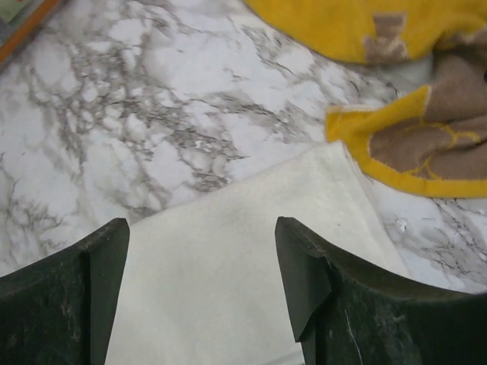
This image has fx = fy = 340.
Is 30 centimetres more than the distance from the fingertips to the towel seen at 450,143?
Yes.
